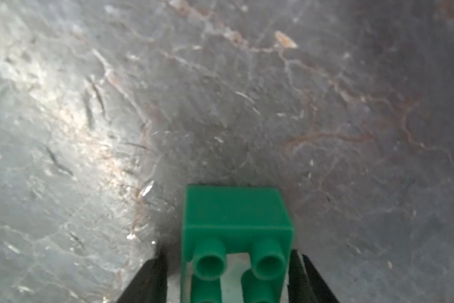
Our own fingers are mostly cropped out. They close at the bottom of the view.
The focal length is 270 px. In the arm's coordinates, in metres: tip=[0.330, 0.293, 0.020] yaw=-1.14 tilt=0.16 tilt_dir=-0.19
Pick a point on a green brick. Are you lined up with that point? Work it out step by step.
Green brick: at (234, 271)
Going straight down, the gripper lands at: (224, 282)
Error right in the picture: about 0.002 m
Error up in the picture: about 0.016 m
Picture right, in the arm's axes = (cos(yaw), sin(yaw)) = (cos(-1.14), sin(-1.14)) = (0.418, -0.909)
Picture up, in the arm's axes = (-sin(yaw), cos(yaw)) = (0.909, 0.418)
Move = error right * picture right + error up * picture up = 0.002 * (0.418, -0.909) + 0.016 * (0.909, 0.418) = (0.015, 0.005) m
Goal = tip + move = (0.330, 0.293) + (0.015, 0.005) = (0.345, 0.298) m
Distance to move = sqrt(0.015^2 + 0.005^2) = 0.016 m
Lined up (within 0.02 m)? 0.016 < 0.02, so yes
